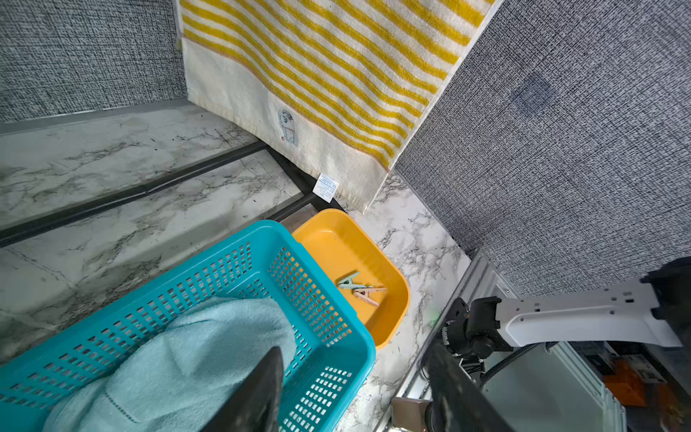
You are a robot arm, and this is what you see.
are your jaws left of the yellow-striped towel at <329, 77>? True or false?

False.

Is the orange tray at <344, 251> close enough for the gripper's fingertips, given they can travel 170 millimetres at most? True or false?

False.

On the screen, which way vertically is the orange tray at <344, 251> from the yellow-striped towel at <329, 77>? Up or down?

Down.

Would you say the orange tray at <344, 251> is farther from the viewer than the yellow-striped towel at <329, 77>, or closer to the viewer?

Farther.

